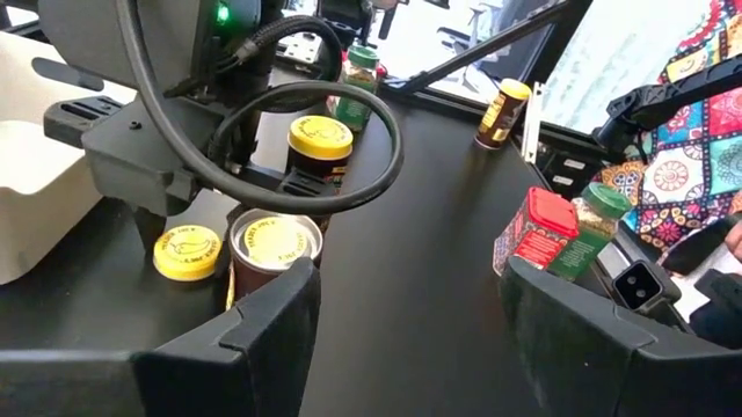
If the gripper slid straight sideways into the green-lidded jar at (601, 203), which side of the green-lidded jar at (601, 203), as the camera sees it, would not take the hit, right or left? right
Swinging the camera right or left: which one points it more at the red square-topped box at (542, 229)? right
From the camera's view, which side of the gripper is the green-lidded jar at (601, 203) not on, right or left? left
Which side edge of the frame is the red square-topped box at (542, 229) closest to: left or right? right
